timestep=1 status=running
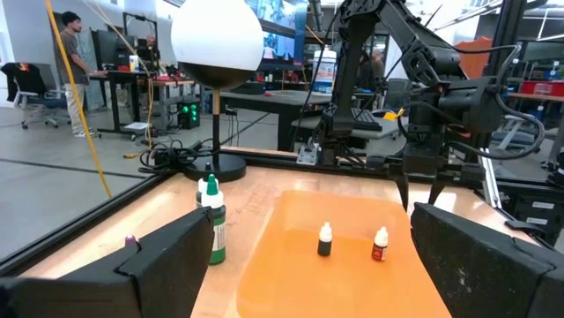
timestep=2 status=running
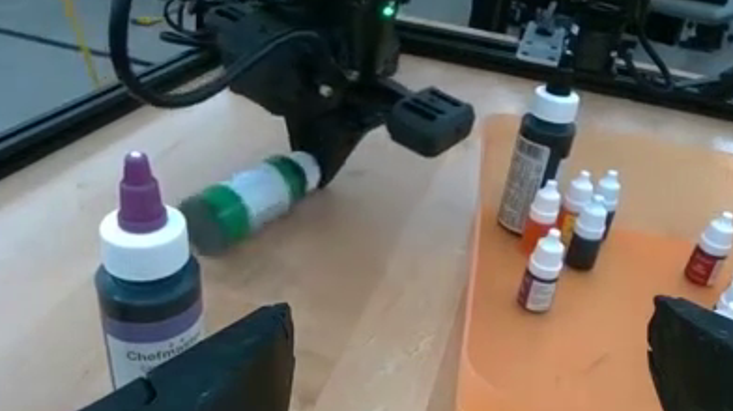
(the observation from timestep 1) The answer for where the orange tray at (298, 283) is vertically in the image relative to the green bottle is down.
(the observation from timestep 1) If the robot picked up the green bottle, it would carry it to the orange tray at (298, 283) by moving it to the right in the frame.
